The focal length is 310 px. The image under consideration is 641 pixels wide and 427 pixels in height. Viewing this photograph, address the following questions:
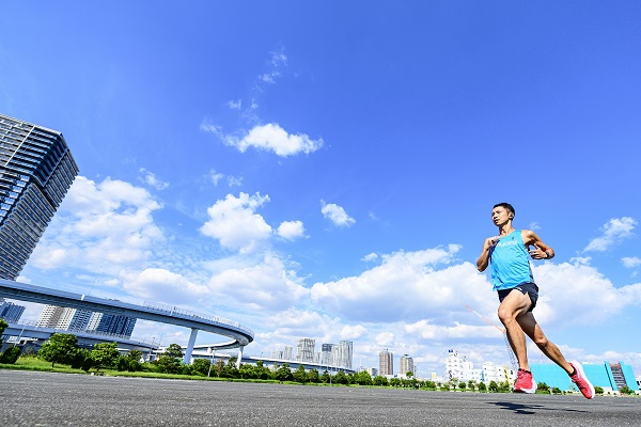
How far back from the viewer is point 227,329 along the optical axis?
66.3 meters

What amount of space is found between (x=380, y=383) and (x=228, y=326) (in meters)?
34.4

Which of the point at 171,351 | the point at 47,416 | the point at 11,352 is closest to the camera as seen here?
the point at 47,416

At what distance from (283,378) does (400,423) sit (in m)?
59.6

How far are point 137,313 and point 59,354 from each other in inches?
819

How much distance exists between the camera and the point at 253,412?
2.29 meters

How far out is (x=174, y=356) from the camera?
168ft

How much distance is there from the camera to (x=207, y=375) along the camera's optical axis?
2008 inches

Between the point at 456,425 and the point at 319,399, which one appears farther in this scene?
the point at 319,399

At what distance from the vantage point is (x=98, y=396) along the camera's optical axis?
9.89 ft

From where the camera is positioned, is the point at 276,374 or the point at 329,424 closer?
the point at 329,424

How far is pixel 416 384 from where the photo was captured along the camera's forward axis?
6956cm

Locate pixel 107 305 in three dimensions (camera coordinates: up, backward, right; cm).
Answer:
(-1627, -5544, -3752)

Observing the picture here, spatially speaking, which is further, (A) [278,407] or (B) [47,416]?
(A) [278,407]

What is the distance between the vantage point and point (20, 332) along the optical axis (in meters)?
77.7

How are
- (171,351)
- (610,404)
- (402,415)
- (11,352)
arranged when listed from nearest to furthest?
1. (402,415)
2. (610,404)
3. (11,352)
4. (171,351)

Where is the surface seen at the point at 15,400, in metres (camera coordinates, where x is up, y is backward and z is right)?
(-1.30, -2.19, -2.12)

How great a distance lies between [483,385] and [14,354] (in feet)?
270

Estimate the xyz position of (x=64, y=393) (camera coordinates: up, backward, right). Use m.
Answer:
(-1.77, -3.10, -2.52)

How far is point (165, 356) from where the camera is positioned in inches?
2030

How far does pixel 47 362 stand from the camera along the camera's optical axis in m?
38.3

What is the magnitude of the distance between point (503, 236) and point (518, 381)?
173cm

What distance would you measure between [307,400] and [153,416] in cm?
285
